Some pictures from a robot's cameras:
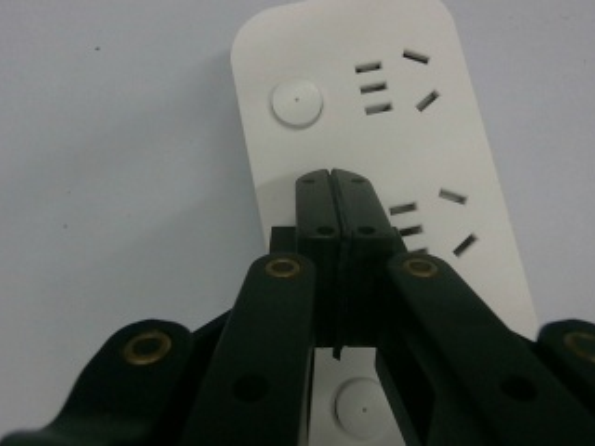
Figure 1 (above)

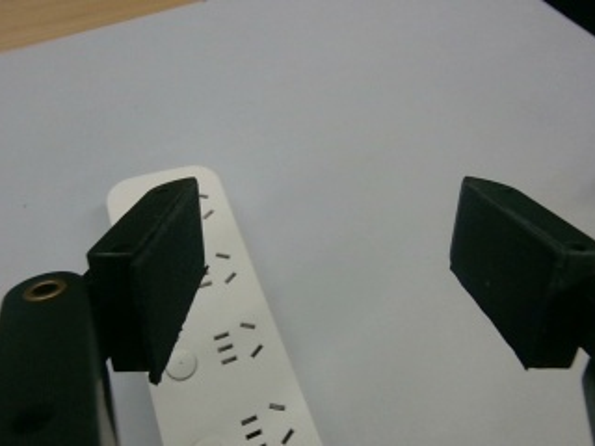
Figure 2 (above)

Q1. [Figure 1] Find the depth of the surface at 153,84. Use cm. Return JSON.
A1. {"result_cm": 14.7}

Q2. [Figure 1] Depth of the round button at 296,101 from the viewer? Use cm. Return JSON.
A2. {"result_cm": 11.5}

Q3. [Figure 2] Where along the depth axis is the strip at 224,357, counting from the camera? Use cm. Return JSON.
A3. {"result_cm": 19.9}

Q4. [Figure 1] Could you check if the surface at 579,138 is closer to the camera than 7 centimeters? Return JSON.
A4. {"result": false}

